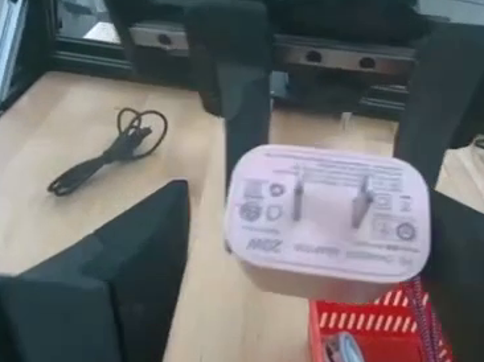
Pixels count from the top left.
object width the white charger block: 2 in
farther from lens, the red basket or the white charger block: the red basket
